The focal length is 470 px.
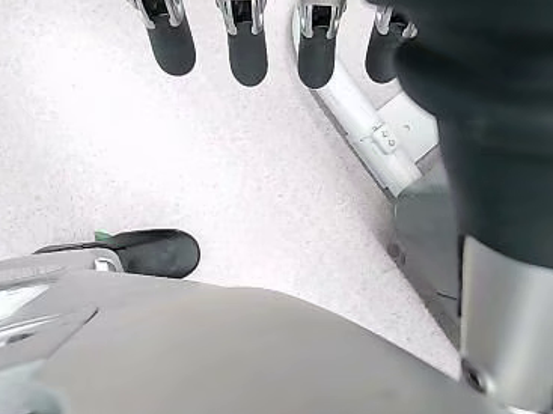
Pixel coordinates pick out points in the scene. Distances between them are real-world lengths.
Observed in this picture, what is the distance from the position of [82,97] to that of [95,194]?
0.12 metres

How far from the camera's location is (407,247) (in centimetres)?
58.3

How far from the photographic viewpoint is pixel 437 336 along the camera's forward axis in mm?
630

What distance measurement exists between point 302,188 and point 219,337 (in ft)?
1.74

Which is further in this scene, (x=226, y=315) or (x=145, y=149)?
(x=145, y=149)

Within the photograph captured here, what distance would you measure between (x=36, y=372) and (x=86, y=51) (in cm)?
58.5

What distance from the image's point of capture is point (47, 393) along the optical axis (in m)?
0.10

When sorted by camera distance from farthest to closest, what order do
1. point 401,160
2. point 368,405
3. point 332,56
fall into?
1. point 401,160
2. point 332,56
3. point 368,405

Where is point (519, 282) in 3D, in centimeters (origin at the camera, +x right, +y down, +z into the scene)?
(3.7, 1.2, 6.9)

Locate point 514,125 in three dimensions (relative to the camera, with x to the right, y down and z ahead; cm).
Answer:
(2.9, -1.0, 5.5)

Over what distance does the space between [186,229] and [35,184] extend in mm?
176

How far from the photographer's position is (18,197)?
57.9cm

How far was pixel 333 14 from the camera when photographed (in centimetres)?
16.4

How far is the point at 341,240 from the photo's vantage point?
63.1 centimetres

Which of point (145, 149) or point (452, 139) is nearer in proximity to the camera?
point (452, 139)

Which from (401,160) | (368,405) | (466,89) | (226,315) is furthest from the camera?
(401,160)

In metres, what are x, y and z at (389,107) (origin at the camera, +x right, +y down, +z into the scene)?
(0.147, -0.129, 0.604)

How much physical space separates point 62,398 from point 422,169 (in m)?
0.57

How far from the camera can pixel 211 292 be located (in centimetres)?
13.5

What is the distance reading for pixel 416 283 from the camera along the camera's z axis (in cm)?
63.9

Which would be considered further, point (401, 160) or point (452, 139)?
point (401, 160)

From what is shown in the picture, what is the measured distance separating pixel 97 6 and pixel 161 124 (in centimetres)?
16.6

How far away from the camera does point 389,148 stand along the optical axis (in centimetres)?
59.2
